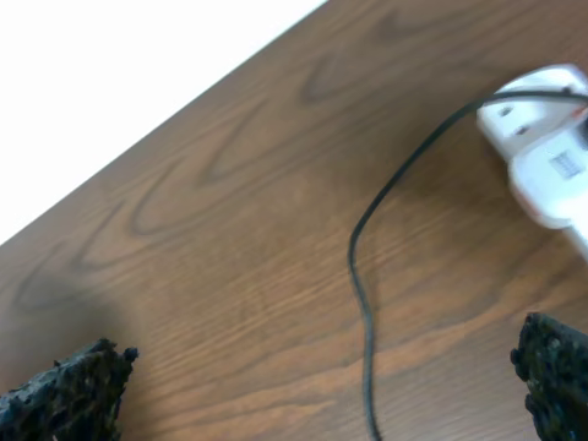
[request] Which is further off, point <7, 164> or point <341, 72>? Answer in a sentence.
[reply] Point <7, 164> is further.
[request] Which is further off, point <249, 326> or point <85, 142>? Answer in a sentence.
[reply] Point <85, 142> is further.
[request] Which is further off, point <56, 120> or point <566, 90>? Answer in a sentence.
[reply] Point <56, 120> is further.
